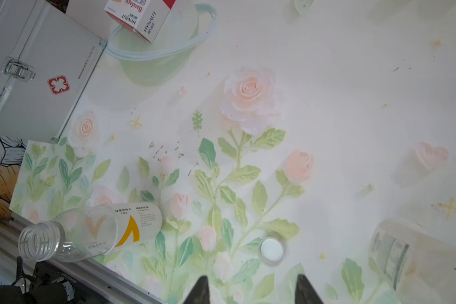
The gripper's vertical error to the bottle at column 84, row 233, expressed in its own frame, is 4.6 inches down.
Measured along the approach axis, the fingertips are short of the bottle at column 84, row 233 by 5.8 inches.
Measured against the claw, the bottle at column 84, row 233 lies left.
